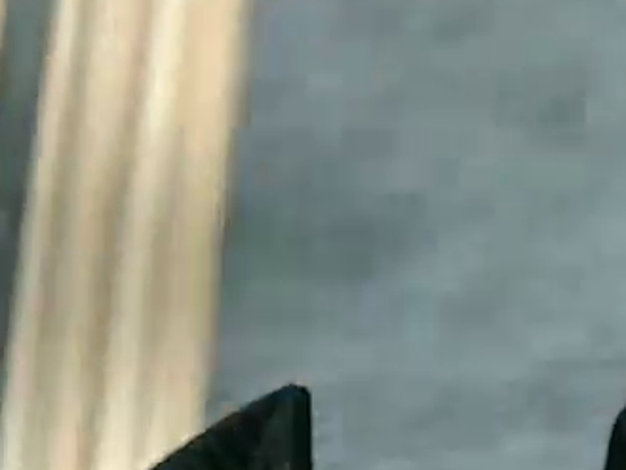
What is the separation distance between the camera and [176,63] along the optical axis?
0.188 metres

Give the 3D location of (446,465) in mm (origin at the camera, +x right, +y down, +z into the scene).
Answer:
(28, 48, 176)

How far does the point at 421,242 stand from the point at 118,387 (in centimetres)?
7.0

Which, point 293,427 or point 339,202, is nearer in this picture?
point 293,427

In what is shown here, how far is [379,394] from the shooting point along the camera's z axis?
0.178 m

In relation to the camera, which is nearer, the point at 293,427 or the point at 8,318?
the point at 293,427

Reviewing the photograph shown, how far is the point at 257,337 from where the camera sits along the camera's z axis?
7.12 inches

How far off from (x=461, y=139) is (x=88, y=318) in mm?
87

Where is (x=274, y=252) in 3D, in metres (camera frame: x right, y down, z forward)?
(-0.008, 0.004, 0.183)

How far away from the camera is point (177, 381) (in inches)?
7.08

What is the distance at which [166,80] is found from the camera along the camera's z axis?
187mm

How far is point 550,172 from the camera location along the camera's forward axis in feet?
0.594

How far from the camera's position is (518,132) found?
7.19 inches

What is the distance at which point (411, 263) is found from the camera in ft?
0.593

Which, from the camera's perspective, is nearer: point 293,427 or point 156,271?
point 293,427

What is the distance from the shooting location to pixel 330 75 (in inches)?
7.33

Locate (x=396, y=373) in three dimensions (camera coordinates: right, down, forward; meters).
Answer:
(0.018, 0.029, 0.179)

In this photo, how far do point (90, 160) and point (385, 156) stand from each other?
62 mm

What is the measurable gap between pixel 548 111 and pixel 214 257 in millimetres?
78

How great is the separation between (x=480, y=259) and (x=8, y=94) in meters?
0.107
